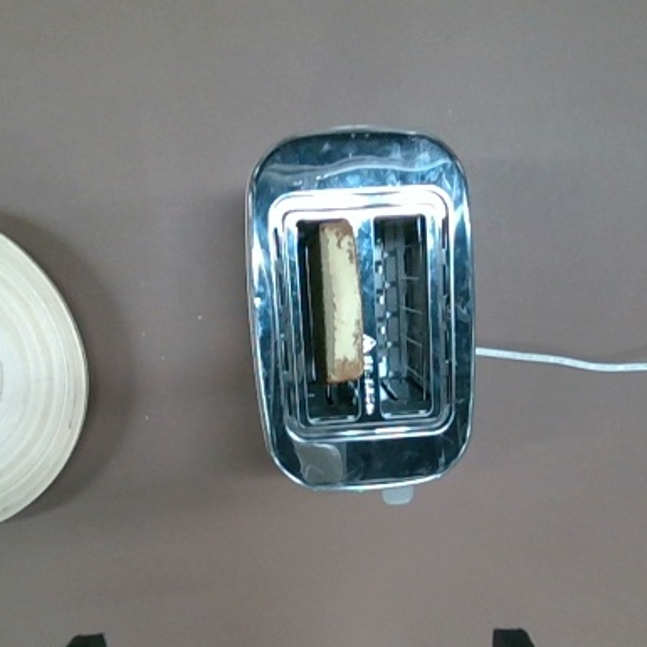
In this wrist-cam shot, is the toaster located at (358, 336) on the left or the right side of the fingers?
Right.

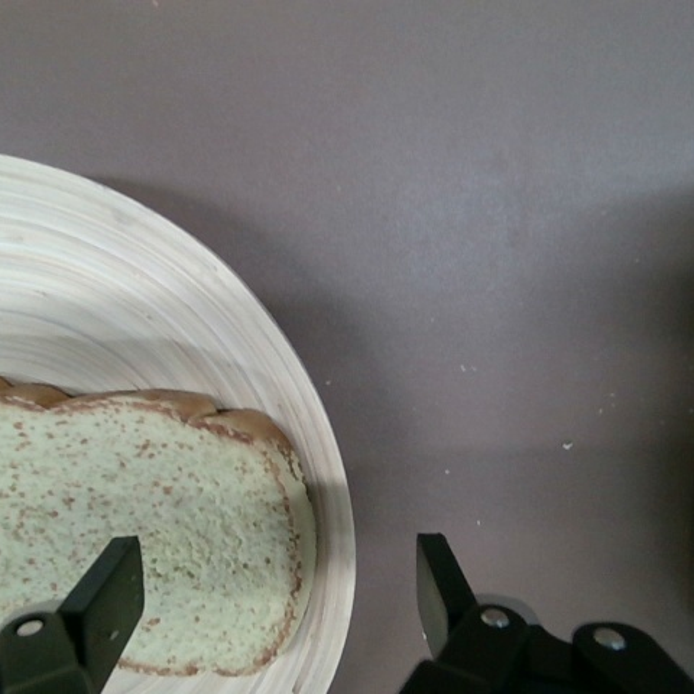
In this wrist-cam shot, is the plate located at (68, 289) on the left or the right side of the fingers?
Left.

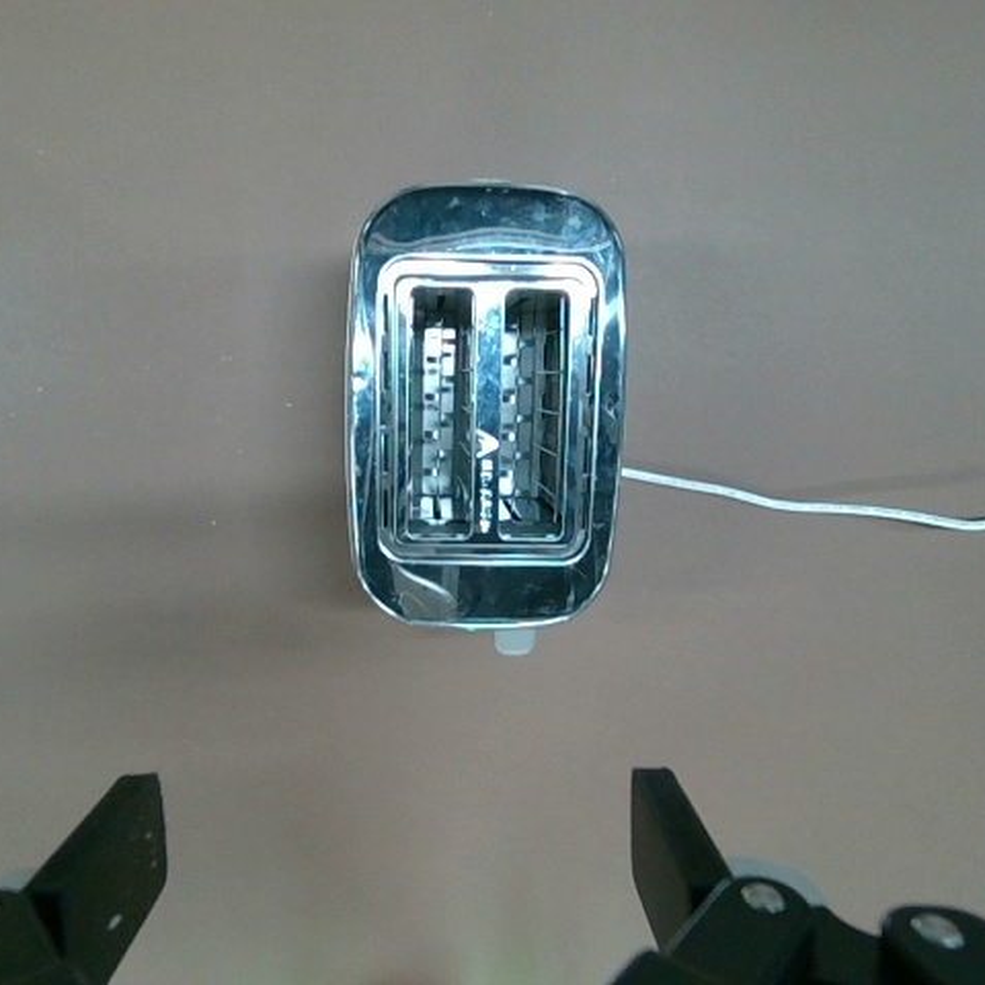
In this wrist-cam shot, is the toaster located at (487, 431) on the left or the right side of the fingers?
Right.

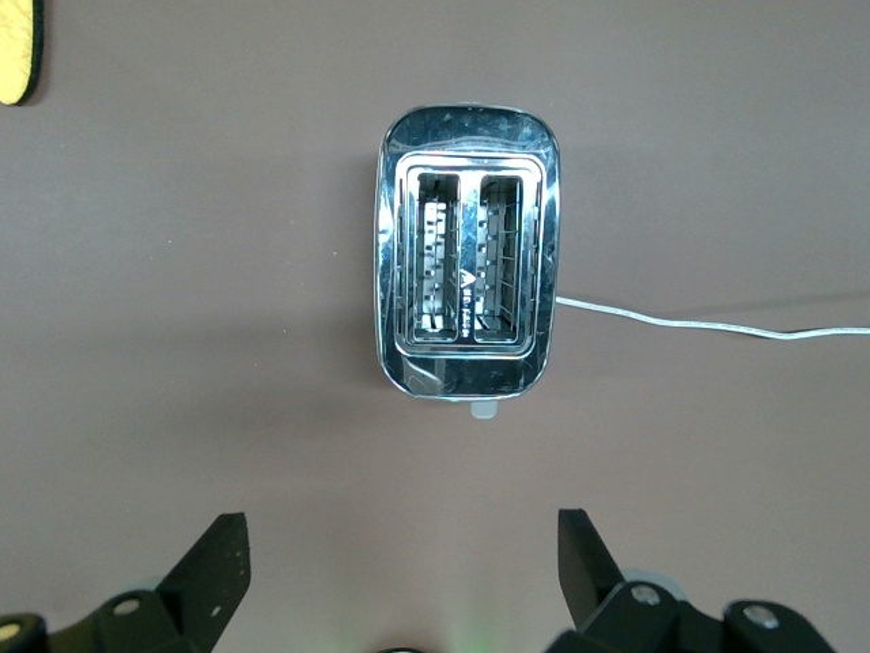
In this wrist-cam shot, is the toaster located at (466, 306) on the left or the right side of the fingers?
Right.

